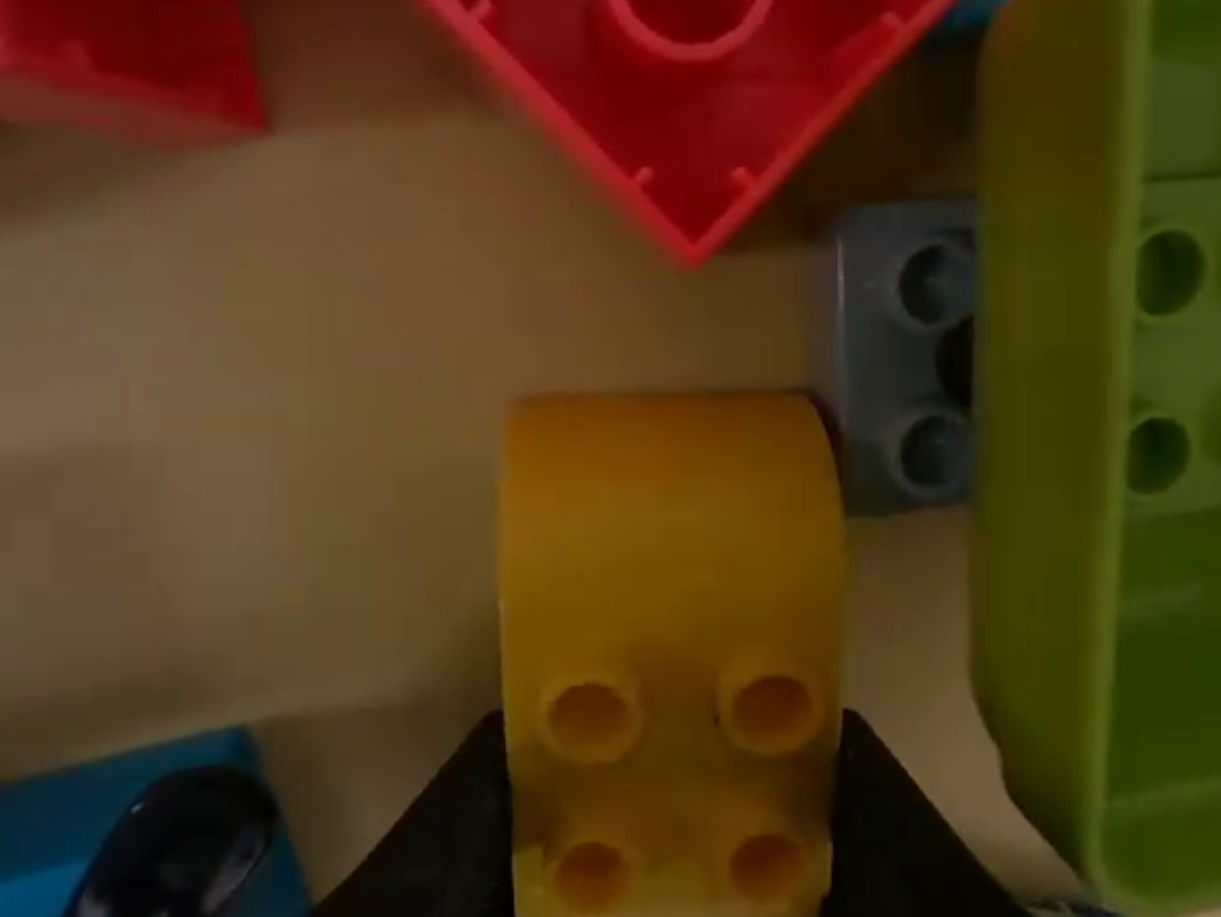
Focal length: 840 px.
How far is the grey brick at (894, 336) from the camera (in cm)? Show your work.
True size ≈ 3.1 cm
Edges: (890, 514), (898, 203)
Size in the image = sqrt((898 - 890)^2 + (514 - 203)^2) = 311 px
Depth = focal length * true size / size in the image = 840 * 3.1 / 311 = 8.4 cm
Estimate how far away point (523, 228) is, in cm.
8.8
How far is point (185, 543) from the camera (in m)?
0.09
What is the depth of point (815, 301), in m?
0.09
